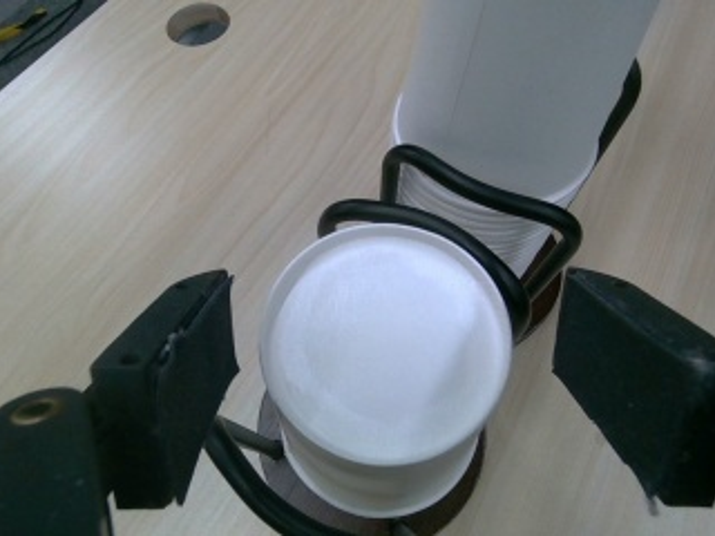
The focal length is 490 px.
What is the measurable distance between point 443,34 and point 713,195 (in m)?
0.253

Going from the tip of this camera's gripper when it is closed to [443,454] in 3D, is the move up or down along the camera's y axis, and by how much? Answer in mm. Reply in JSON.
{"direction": "down", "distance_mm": 29}

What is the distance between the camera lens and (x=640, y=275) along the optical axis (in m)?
0.272

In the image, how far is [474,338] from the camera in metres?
0.104

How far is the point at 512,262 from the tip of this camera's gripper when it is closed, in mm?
105

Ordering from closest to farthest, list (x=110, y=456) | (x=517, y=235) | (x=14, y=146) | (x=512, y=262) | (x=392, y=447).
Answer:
(x=110, y=456), (x=392, y=447), (x=517, y=235), (x=512, y=262), (x=14, y=146)

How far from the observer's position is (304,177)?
1.001 ft

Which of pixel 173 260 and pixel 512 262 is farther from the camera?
pixel 173 260

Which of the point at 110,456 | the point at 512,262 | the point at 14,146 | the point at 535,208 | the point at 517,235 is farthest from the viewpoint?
the point at 14,146

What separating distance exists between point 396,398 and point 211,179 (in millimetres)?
244

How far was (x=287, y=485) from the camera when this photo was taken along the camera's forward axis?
216 mm

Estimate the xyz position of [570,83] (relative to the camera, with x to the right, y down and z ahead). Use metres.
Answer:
(0.055, -0.047, 0.124)

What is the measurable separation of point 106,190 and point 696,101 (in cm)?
39.1

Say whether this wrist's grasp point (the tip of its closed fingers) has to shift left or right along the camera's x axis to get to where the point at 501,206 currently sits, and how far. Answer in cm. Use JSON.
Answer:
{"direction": "right", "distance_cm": 3.5}

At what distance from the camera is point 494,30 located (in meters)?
0.116

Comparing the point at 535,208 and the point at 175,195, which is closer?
the point at 535,208

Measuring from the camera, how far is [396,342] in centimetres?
10.6

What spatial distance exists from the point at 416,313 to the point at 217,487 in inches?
6.78

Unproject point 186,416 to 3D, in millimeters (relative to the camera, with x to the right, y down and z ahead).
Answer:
(-27, 23, 76)

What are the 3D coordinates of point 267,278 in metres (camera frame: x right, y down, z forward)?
(-0.052, 0.006, 0.275)

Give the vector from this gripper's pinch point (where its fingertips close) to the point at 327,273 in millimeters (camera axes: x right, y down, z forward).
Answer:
(-15, -6, 0)

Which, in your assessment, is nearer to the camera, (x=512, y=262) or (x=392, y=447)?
(x=392, y=447)

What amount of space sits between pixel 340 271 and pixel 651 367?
0.211ft

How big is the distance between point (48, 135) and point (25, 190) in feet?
0.150

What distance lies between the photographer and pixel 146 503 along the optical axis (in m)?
0.070

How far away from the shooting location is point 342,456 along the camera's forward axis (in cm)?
9.6

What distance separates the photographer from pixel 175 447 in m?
0.072
